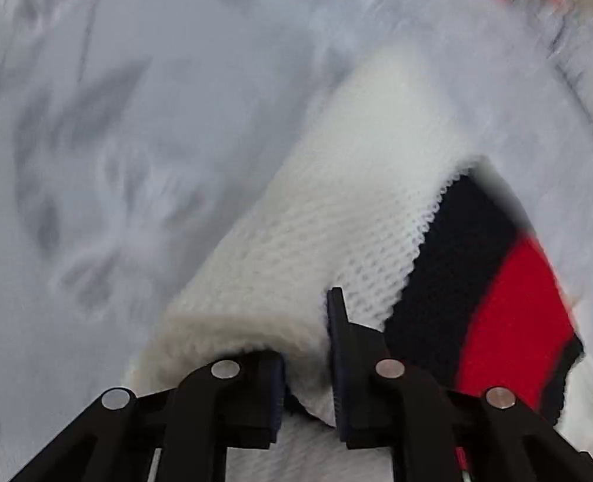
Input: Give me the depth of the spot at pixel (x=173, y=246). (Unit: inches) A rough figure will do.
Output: 5 inches
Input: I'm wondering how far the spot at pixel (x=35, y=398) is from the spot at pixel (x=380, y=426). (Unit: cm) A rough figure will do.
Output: 9 centimeters
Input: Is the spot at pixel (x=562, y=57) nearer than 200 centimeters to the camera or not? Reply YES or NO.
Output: YES
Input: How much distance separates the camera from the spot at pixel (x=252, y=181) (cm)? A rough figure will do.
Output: 14 centimeters
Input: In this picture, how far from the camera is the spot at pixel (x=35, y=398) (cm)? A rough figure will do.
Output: 8 centimeters
